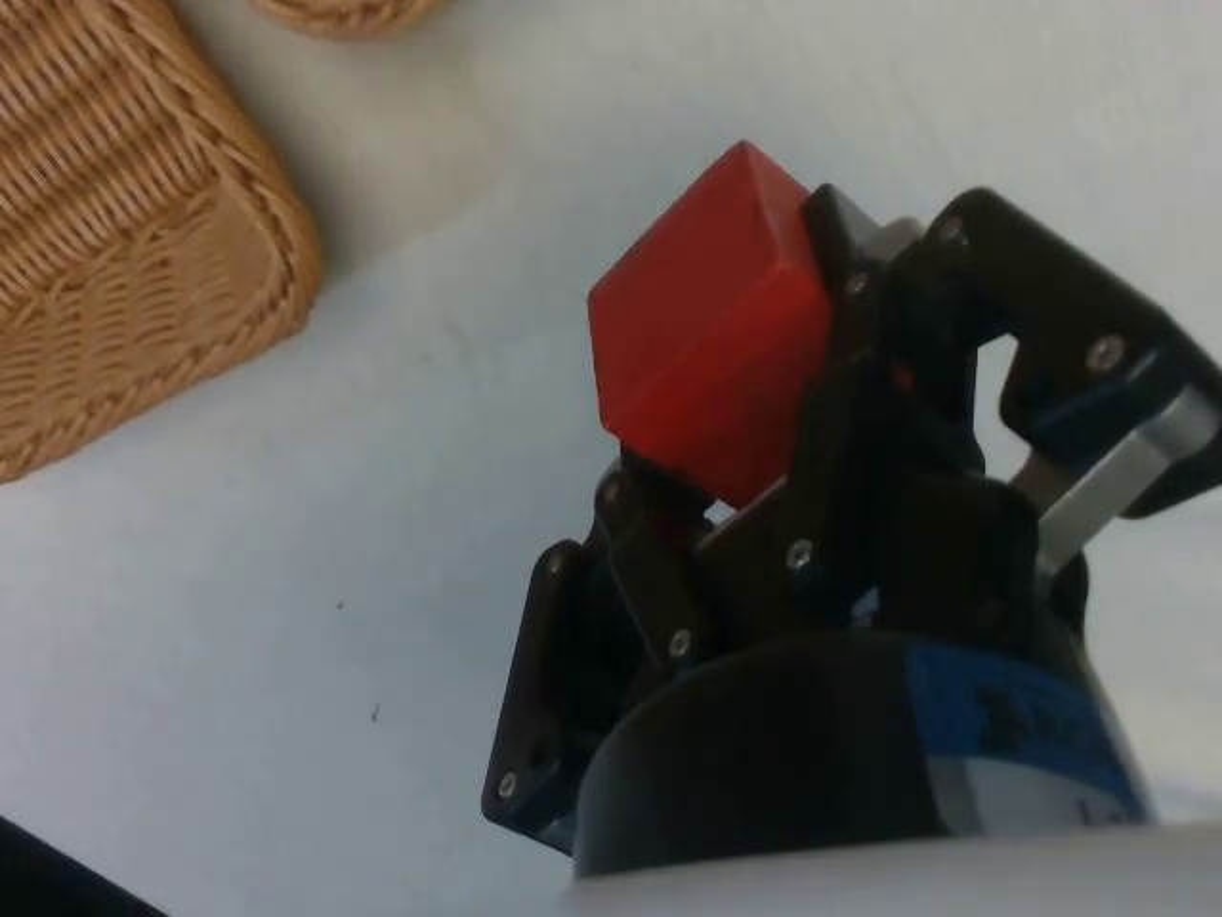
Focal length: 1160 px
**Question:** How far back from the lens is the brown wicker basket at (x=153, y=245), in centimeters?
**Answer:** Roughly 39.7 cm.

